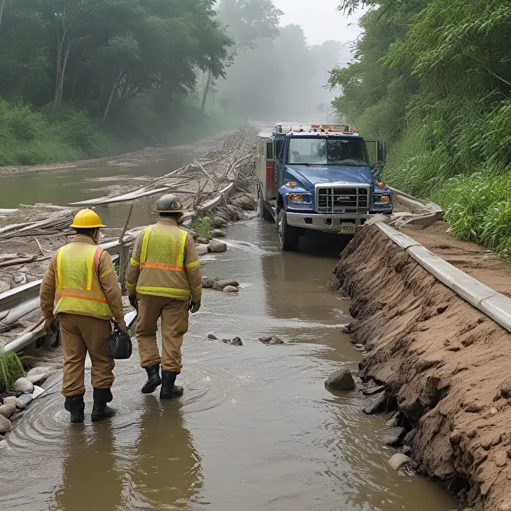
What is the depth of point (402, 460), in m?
5.172
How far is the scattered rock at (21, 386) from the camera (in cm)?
667.2
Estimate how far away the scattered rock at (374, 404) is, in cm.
635.2
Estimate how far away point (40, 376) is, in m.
7.172
